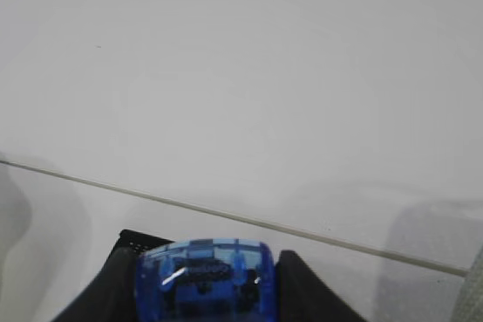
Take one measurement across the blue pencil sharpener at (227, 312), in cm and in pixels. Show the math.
True span: about 3.5 cm
Endpoints: (138, 318), (277, 309)
Span in the image = sqrt((277 - 138)^2 + (318 - 309)^2) = 139 px
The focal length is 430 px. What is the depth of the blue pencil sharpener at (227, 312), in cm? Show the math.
Distance = focal length * true span / span in the image = 430 * 3.5 / 139 = 10.8 cm
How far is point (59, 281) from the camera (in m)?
0.272
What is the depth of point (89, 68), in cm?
42.1
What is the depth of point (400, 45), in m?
0.410
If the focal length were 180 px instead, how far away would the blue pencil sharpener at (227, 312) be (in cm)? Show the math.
Distance = focal length * true span / span in the image = 180 * 3.5 / 139 = 4.5 cm
